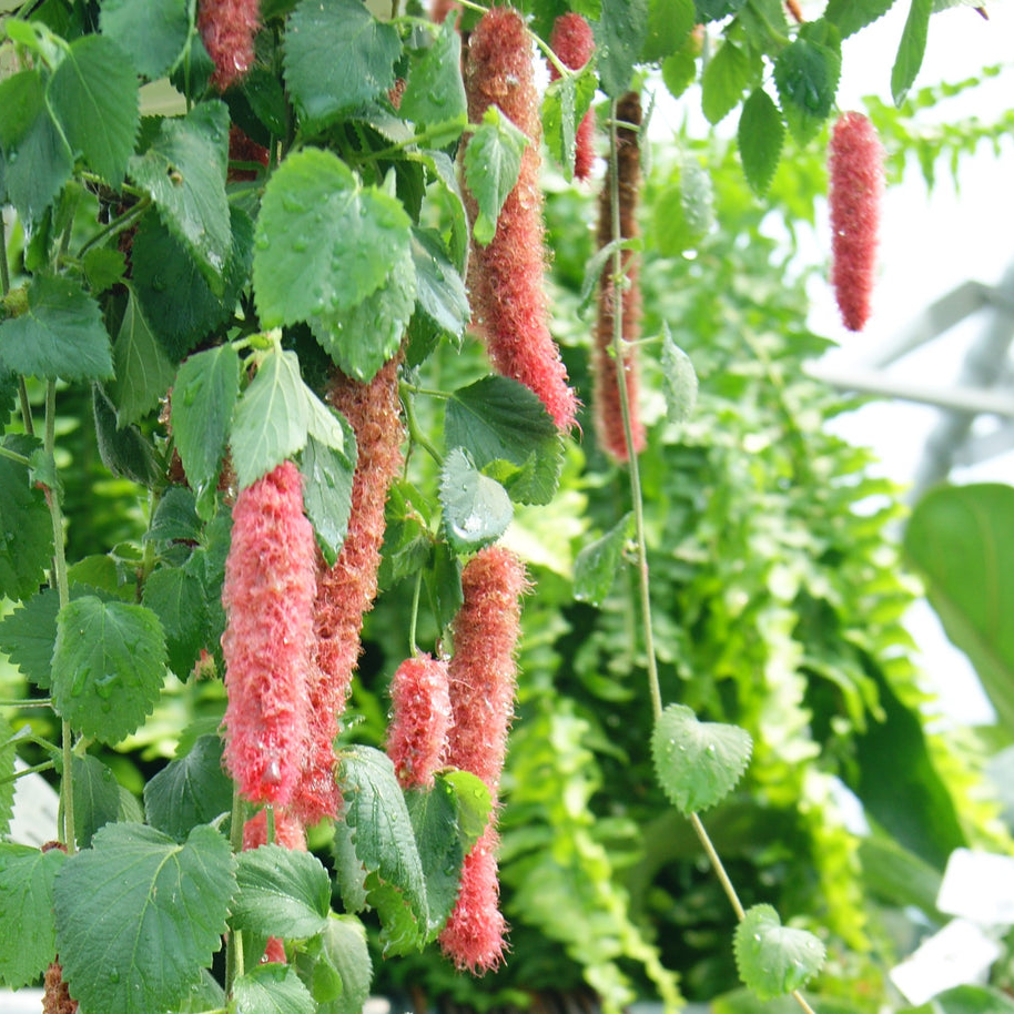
[request] Of the white tag in background at (x=1002, y=888) and the green leaf at (x=382, y=829), which one is farther from the camera? Tell me briefly.
[reply] Looks like the white tag in background.
[request] How much distance separates the camera from the leaf with water droplets at (x=107, y=667)? In millimetres, please. Tell me briefly.
[reply] Its depth is about 324 millimeters.
[request] What distance is there between the white tag in background at (x=1002, y=888) and the green leaf at (x=382, y=829)? In millimetres, please. Tell me briefly.
[reply] About 507 millimeters.
